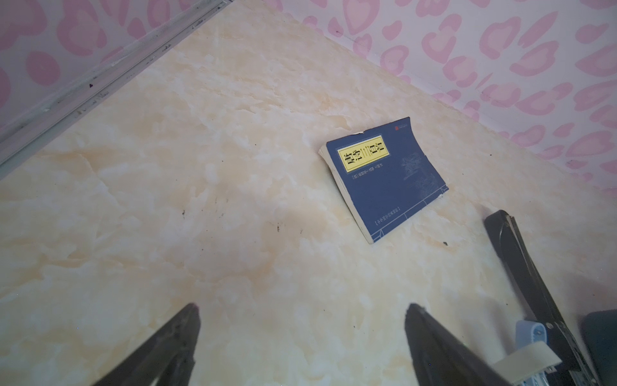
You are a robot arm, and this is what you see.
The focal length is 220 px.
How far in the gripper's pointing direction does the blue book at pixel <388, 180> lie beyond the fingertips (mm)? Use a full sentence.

Along where the gripper points, the separation between its tips and the blue book at pixel <388, 180> is 214 millimeters.

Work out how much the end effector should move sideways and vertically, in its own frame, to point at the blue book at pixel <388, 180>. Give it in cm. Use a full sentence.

The in-plane displacement from the gripper axis to the blue book at pixel <388, 180> amounts to 12.7 centimeters right and 3.3 centimeters down.

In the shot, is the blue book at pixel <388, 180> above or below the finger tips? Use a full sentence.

In the shot, the blue book at pixel <388, 180> is above the finger tips.

